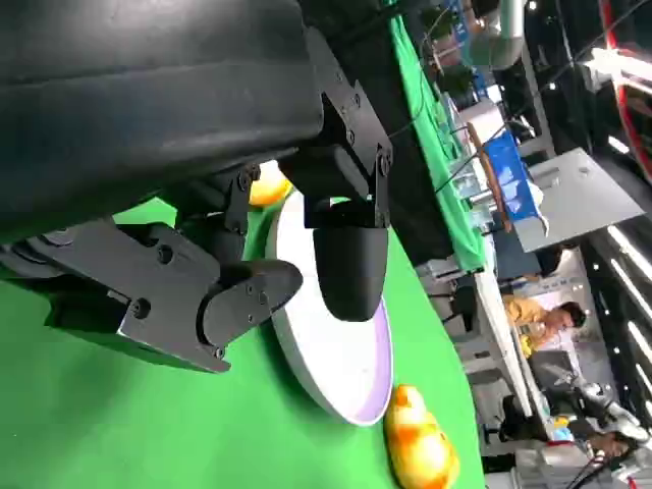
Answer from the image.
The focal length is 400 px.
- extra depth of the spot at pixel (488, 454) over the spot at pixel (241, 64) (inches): 117.3
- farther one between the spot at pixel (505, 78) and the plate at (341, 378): spot at pixel (505, 78)
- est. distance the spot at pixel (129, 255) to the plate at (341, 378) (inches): 10.8
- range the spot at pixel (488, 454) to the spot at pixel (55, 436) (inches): 139.5
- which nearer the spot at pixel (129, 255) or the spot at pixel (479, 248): spot at pixel (129, 255)
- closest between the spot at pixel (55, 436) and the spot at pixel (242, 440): spot at pixel (55, 436)
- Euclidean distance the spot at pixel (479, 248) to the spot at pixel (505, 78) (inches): 199.1
